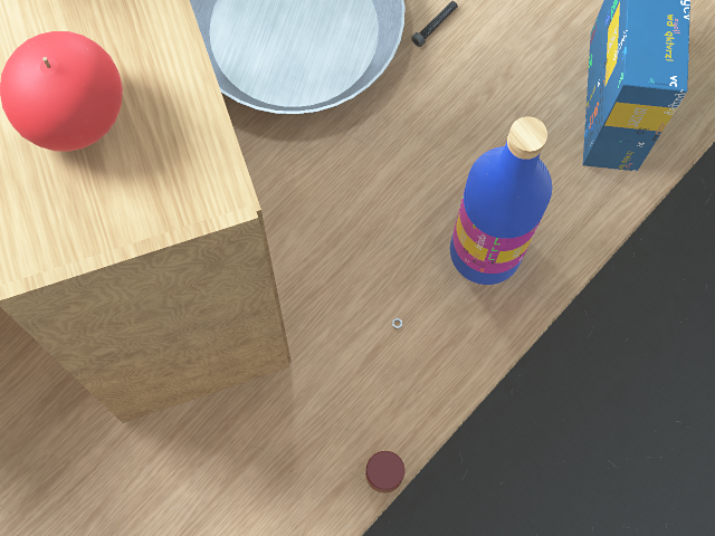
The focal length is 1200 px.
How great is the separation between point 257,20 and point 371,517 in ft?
1.811

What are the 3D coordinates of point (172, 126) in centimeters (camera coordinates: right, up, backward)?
(-12.3, 9.4, -79.2)

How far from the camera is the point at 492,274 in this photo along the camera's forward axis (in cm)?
119.7

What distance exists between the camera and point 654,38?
43.30 inches

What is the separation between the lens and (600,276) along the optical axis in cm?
210.9

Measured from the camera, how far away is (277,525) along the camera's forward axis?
1160 millimetres

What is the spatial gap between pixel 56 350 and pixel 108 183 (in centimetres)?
17.3

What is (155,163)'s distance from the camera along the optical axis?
78.5 cm

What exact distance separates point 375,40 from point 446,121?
120mm

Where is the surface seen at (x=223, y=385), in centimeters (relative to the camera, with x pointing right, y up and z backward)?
(-13.2, -11.7, -118.4)

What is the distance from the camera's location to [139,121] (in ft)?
2.603

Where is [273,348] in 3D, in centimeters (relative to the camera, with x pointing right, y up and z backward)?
(-7.9, -7.5, -111.2)

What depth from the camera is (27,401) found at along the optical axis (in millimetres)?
1193

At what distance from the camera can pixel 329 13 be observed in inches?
51.94

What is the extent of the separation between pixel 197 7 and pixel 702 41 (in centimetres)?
55.5

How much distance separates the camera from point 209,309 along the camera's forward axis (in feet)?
3.043

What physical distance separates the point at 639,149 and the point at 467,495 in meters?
0.931

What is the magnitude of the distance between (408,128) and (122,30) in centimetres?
51.8
